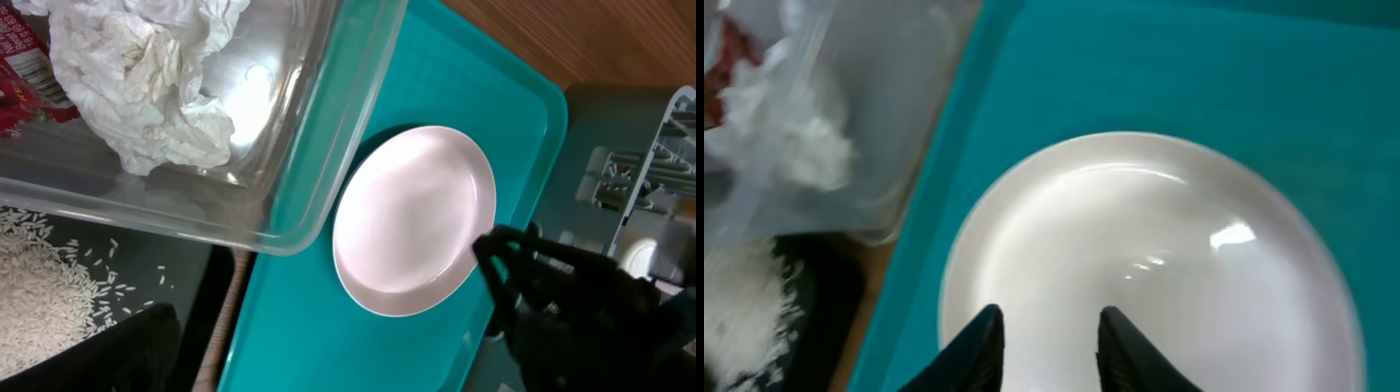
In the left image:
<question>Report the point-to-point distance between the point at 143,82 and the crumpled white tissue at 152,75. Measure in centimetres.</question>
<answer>0.6 cm.</answer>
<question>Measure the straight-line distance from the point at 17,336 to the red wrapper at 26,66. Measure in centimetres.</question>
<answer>16.9 cm.</answer>
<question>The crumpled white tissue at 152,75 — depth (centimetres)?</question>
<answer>18.2 cm.</answer>
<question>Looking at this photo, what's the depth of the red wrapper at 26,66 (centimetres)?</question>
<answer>18.5 cm.</answer>
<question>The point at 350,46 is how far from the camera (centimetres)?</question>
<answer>23.5 cm.</answer>
